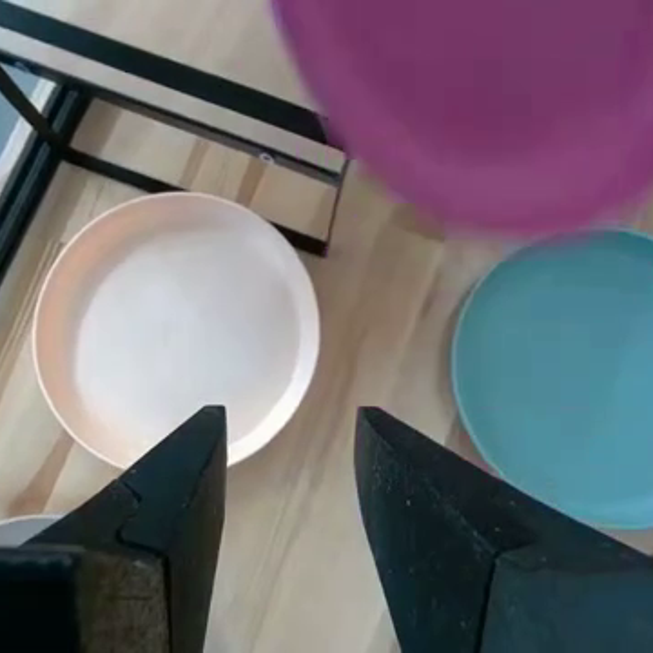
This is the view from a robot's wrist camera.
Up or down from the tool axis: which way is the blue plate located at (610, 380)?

It's down.

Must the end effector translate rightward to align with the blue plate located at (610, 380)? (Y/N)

Y

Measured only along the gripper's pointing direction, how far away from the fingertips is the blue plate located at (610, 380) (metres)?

Something like 0.246 m.

